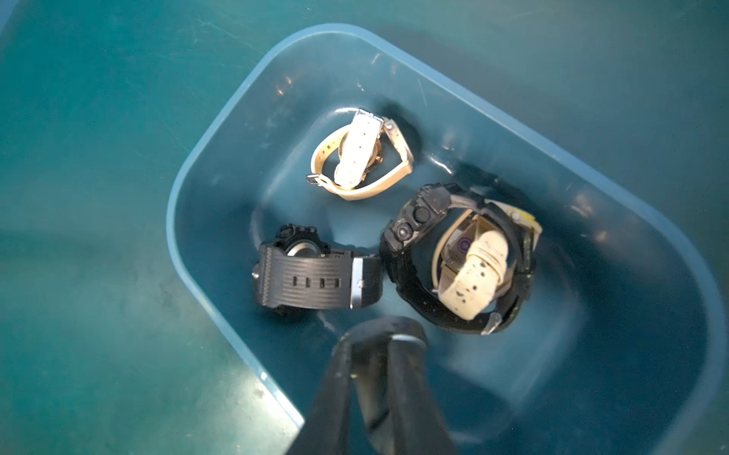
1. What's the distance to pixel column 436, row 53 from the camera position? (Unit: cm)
20.2 cm.
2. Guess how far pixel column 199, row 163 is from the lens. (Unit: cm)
14.7 cm.
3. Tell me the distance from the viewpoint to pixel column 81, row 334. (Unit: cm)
22.9 cm.
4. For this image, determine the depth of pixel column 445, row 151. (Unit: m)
0.177 m.
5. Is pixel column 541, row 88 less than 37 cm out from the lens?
Yes.
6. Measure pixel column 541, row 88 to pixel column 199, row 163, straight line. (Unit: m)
0.232 m.
